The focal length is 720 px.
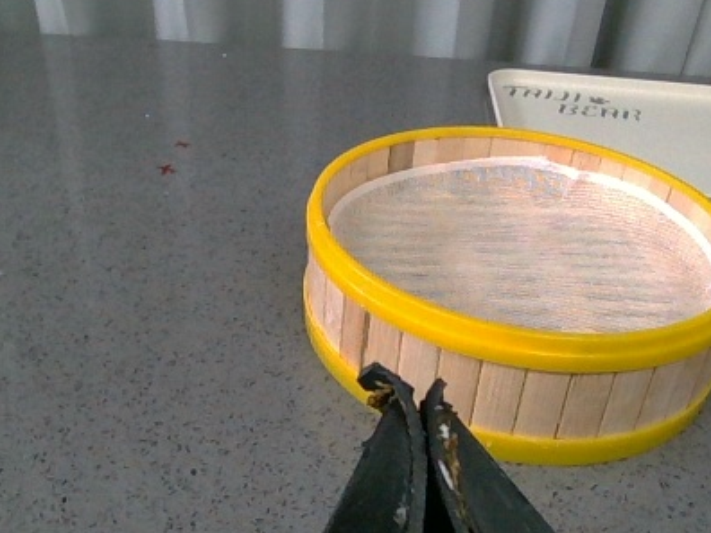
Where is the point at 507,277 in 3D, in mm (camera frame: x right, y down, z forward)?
(79, 6, 377)

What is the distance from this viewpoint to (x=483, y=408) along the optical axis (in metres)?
0.290

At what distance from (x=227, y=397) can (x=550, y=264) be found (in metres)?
0.187

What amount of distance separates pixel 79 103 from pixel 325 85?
233 millimetres

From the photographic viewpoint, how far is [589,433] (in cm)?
29.4

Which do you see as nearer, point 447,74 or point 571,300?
point 571,300

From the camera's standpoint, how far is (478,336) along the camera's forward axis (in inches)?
10.83

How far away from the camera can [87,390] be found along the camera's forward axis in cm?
32.3

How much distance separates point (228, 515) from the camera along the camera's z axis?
0.270 m

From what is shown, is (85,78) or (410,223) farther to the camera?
(85,78)

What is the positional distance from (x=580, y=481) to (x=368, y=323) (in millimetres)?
109

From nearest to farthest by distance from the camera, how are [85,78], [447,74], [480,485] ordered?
[480,485]
[85,78]
[447,74]

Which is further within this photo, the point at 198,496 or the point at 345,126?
the point at 345,126

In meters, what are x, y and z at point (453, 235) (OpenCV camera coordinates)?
(0.056, -0.017, 0.410)

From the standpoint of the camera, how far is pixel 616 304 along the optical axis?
36.2 centimetres

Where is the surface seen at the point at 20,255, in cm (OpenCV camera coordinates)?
(-19.6, -0.6, 41.4)

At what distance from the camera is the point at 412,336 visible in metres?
0.290

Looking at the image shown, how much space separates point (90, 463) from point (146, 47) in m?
0.599

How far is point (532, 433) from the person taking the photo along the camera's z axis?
0.962 feet

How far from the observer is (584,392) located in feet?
0.924

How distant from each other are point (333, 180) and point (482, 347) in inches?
5.88

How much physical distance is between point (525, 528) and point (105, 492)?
0.242m

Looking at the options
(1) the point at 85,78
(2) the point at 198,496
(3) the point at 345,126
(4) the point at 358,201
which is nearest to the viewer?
(2) the point at 198,496
